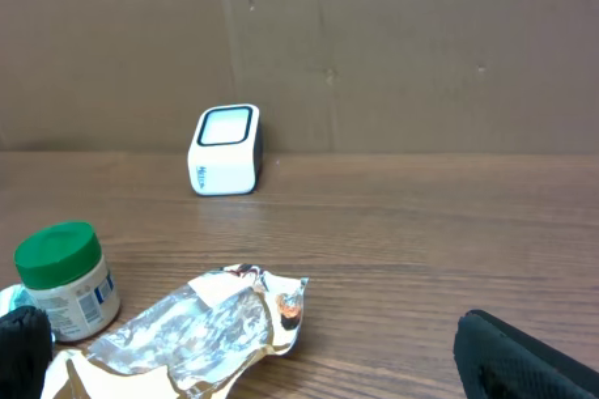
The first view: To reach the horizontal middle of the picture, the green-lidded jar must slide right.
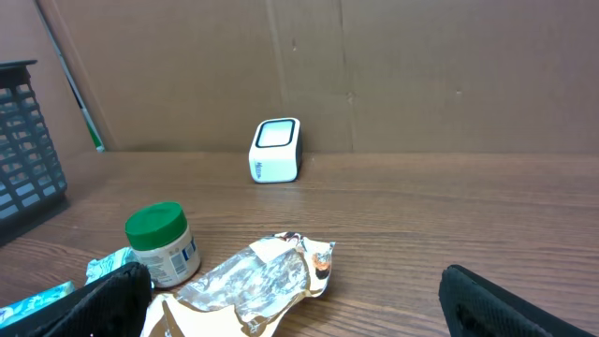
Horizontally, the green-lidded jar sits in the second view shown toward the left.
